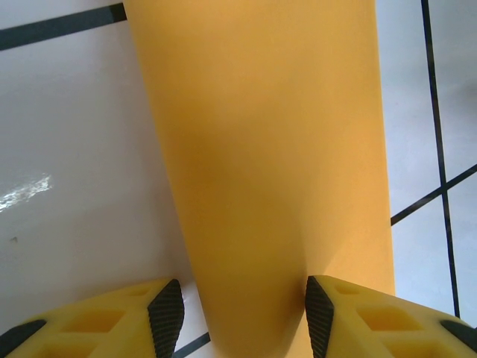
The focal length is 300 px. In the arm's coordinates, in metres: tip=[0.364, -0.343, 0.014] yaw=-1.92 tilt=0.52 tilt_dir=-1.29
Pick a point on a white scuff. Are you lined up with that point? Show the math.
White scuff: pixel (22, 194)
Going straight down, the gripper lands at: (240, 286)
Error right in the picture ≈ -0.056 m
Error up in the picture ≈ 0.034 m
Picture right, in the arm's axes = (cos(yaw), sin(yaw)) = (cos(-1.92), sin(-1.92)) = (-0.342, -0.940)
Picture up, in the arm's axes = (-sin(yaw), cos(yaw)) = (0.940, -0.342)
Move = error right × picture right + error up × picture up = -0.056 × (-0.342, -0.940) + 0.034 × (0.940, -0.342) = (0.051, 0.041) m
New position = tip + move = (0.364, -0.343) + (0.051, 0.041) = (0.415, -0.302) m
Length of the move = √(0.051² + 0.041²) = 0.065 m
Lined up (within 0.02 m)? 0.065 ≥ 0.02, so no
